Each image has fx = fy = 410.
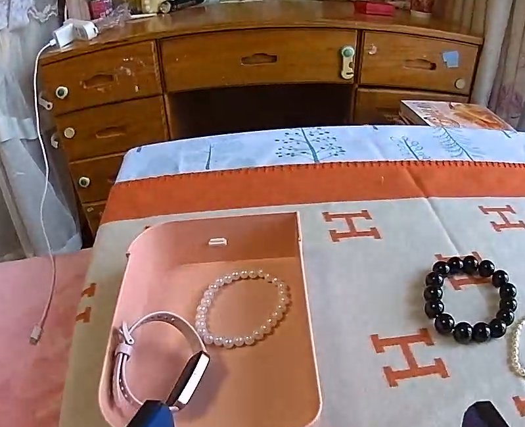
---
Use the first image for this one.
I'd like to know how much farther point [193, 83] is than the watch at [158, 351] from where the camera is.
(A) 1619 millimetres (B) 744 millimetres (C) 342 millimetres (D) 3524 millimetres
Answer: B
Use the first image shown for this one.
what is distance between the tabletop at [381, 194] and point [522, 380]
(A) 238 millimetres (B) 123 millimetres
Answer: A
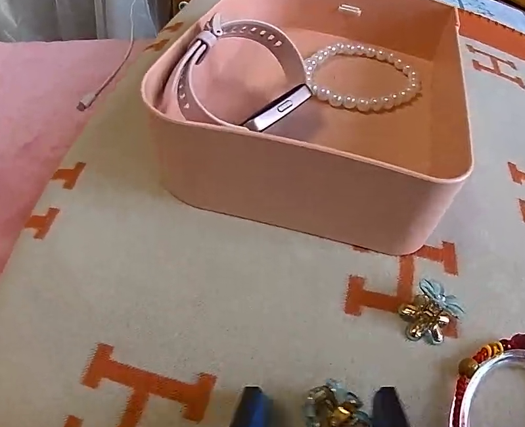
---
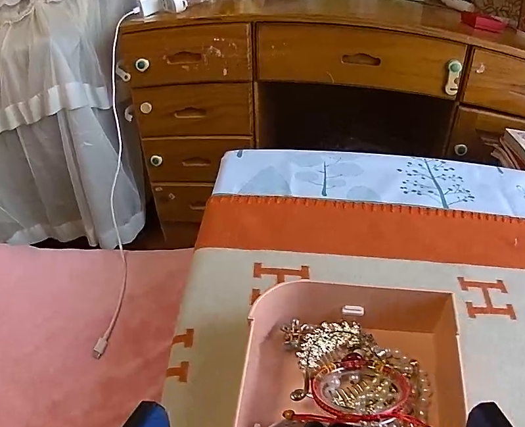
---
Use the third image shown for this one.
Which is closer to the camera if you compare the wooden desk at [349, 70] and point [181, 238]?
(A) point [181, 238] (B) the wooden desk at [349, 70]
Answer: B
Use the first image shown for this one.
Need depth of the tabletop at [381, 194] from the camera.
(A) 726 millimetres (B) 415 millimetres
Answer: B
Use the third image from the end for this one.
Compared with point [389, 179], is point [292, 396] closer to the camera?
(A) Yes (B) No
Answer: A
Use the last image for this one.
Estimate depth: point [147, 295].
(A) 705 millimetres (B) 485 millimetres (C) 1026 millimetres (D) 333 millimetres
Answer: B
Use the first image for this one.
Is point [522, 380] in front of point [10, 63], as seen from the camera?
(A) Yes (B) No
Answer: A
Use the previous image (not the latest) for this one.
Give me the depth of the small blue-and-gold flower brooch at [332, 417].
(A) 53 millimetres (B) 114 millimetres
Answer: B
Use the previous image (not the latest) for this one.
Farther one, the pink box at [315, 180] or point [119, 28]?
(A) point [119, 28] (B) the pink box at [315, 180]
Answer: A
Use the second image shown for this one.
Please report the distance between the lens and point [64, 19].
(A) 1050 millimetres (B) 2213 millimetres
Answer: A
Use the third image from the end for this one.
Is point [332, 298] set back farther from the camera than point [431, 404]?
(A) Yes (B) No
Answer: A
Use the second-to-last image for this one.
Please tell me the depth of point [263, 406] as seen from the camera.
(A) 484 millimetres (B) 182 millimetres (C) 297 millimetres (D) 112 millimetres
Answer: D
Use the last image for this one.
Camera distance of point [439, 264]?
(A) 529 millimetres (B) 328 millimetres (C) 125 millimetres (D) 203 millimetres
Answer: B
